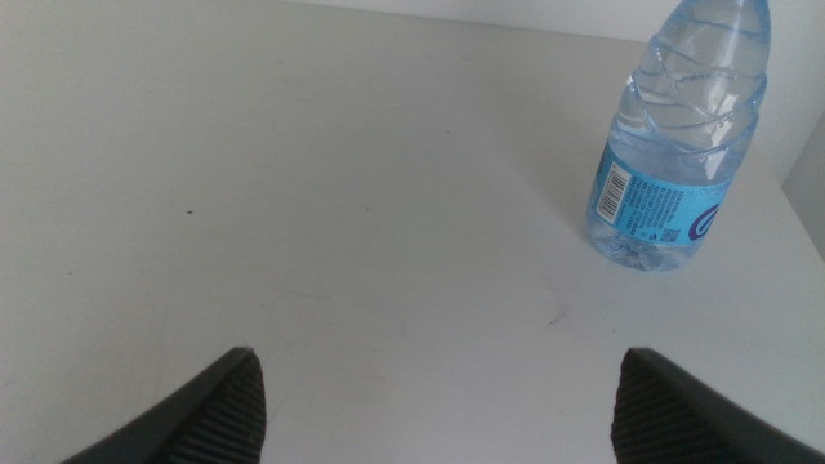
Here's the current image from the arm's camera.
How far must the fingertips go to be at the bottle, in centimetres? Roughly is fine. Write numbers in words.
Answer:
twenty centimetres
